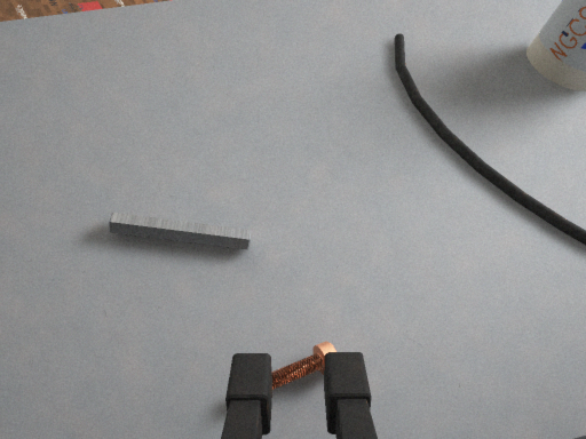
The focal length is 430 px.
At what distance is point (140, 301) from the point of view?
0.16m

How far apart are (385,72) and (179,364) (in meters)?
0.22

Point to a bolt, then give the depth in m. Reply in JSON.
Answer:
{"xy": [302, 366], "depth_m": 0.154}

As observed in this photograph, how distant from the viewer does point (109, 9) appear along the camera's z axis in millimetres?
259

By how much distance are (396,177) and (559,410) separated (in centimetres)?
12.5

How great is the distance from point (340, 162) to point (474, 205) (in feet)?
0.24

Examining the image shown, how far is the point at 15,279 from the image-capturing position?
158mm

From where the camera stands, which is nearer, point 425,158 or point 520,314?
point 520,314

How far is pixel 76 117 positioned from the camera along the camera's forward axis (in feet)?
0.68

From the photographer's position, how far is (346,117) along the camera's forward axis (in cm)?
24.9

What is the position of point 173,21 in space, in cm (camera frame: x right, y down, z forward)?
(-7.3, -12.1, 26.6)

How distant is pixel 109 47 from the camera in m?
0.24

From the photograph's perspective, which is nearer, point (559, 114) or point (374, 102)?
point (374, 102)

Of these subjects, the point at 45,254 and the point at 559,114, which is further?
the point at 559,114

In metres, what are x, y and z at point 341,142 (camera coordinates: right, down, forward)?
(0.026, -0.042, 0.236)

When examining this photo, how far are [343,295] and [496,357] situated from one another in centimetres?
6.9

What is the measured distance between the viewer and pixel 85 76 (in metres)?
0.22

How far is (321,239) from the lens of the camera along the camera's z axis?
0.646 feet
